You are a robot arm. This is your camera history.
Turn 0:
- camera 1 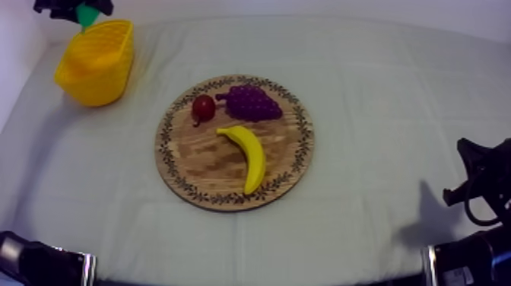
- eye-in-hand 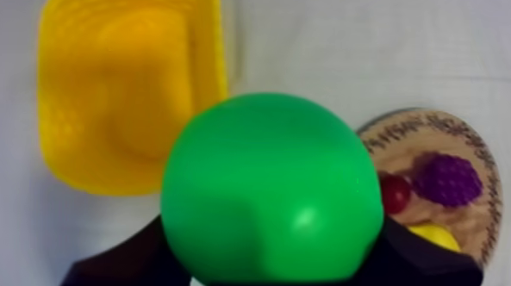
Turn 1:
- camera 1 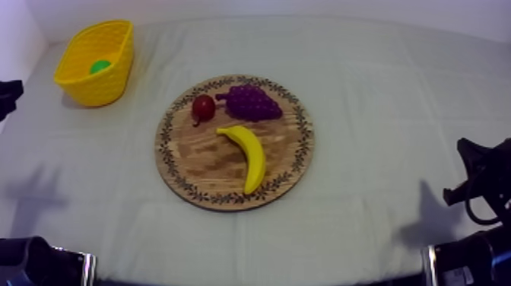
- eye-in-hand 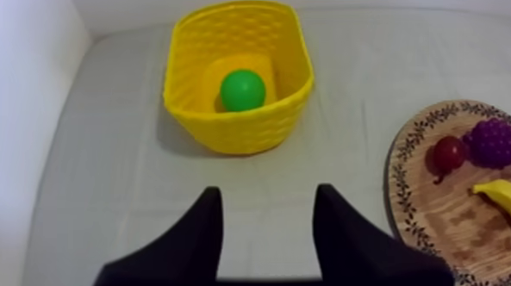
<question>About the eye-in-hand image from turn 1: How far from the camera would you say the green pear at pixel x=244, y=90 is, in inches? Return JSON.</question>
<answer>{"answer_in": 18}</answer>
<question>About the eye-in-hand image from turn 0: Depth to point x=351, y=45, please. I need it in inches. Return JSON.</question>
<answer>{"answer_in": 17}</answer>
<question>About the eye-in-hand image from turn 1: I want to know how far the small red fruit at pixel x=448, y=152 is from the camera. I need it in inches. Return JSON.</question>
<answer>{"answer_in": 16}</answer>
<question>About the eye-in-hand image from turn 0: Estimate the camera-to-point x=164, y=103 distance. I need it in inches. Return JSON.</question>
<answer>{"answer_in": 16}</answer>
